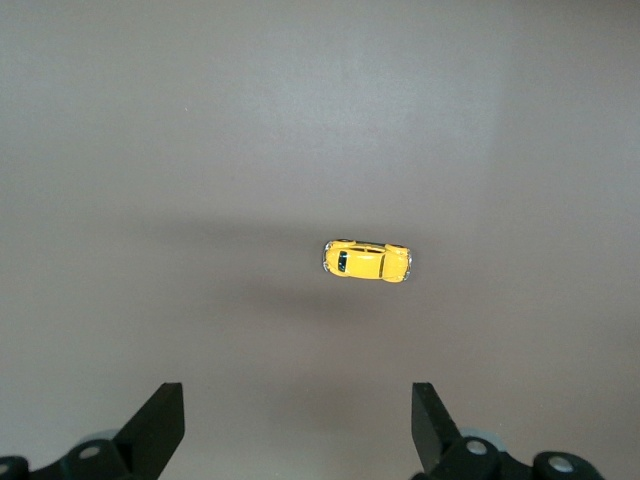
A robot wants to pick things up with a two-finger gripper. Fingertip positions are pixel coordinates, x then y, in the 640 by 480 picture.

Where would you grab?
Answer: [[364, 280], [370, 235]]

